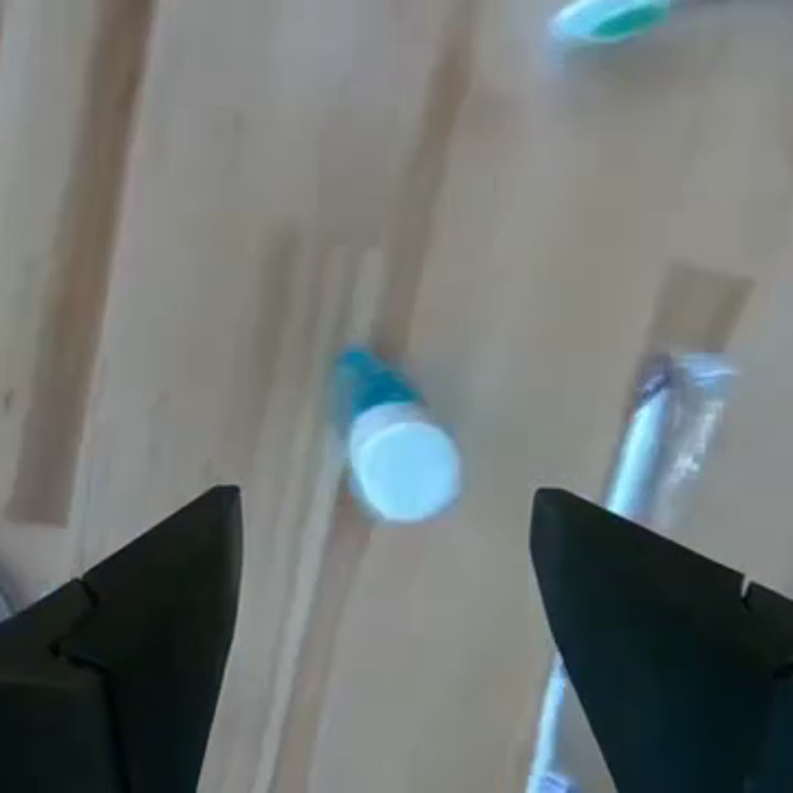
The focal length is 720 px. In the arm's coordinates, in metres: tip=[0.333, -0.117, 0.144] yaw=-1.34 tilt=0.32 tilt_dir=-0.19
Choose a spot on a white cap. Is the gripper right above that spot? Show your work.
White cap: at (402, 450)
Going straight down, the gripper lands at: (302, 436)
Error right in the image ≈ 0.013 m
Error up in the image ≈ 0.006 m
Image right, in the arm's axes = (cos(yaw), sin(yaw)) = (cos(-1.34), sin(-1.34)) = (0.229, -0.973)
Image up, in the arm's axes = (-sin(yaw), cos(yaw)) = (0.973, 0.229)
Move = error right · image right + error up · image up = 0.013 · (0.229, -0.973) + 0.006 · (0.973, 0.229) = (0.009, -0.011) m
New position = tip + move = (0.333, -0.117) + (0.009, -0.011) = (0.342, -0.128) m
Distance to move = √(0.009² + (-0.011)²) = 0.014 m
Lined up (within 0.02 m)? 0.014 < 0.02, so yes
